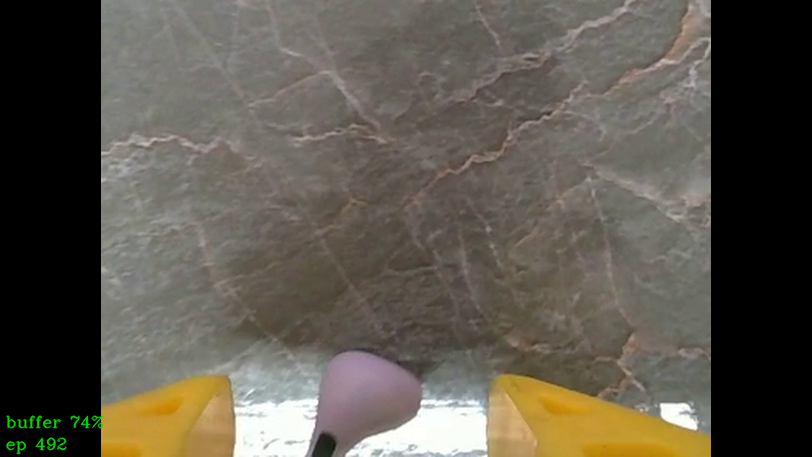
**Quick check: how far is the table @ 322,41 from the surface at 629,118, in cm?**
about 4.9 cm

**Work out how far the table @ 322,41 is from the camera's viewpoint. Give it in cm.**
about 9.4 cm

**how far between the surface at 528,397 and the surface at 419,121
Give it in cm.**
about 4.3 cm

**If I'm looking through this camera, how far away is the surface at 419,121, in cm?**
about 9.6 cm

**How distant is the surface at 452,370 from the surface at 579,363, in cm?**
about 2.1 cm

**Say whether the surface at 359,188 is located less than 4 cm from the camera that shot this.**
no

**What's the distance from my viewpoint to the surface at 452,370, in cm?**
about 10.6 cm

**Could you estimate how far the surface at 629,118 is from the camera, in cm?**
about 9.3 cm

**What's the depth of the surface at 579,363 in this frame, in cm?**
about 10.4 cm

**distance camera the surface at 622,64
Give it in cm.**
about 9.1 cm

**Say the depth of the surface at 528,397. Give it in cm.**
about 8.4 cm

